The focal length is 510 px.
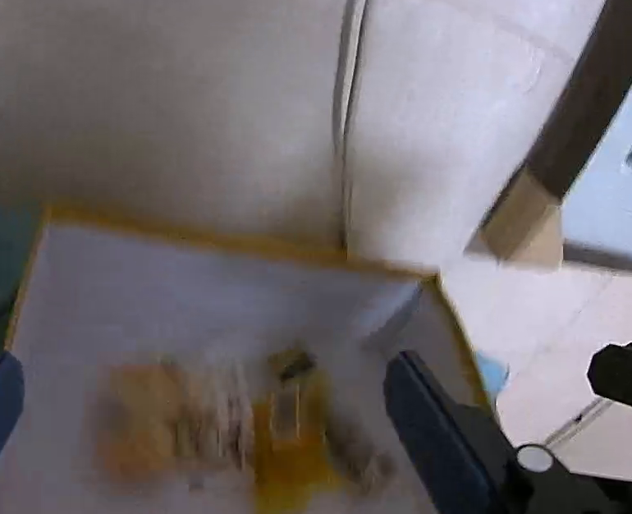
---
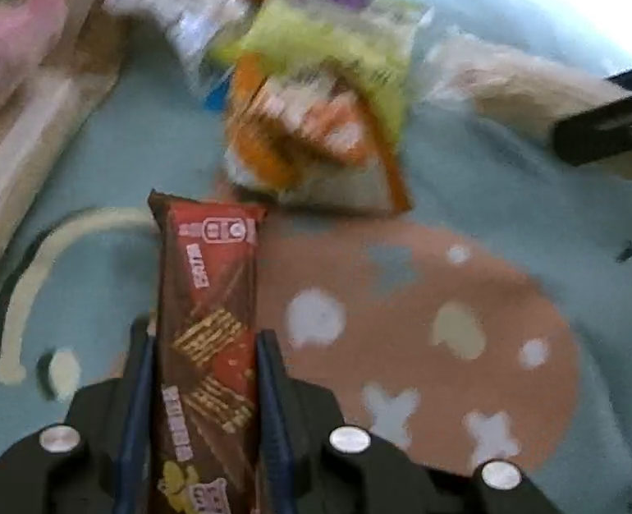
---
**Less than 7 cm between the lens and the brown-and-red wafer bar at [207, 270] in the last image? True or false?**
False.

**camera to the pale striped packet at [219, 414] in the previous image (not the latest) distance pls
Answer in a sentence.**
The depth of the pale striped packet at [219, 414] in the previous image (not the latest) is 35.0 cm.

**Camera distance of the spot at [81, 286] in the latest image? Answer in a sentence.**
The picture puts the spot at [81, 286] in the latest image at a depth of 13.5 cm.

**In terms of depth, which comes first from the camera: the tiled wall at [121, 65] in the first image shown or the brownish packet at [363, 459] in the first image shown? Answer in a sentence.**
From the camera's viewpoint, the closer of the tiled wall at [121, 65] in the first image shown and the brownish packet at [363, 459] in the first image shown is the tiled wall.

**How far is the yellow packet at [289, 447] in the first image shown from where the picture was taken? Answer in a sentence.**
Measured from the camera, the yellow packet at [289, 447] in the first image shown is 35.2 cm away.

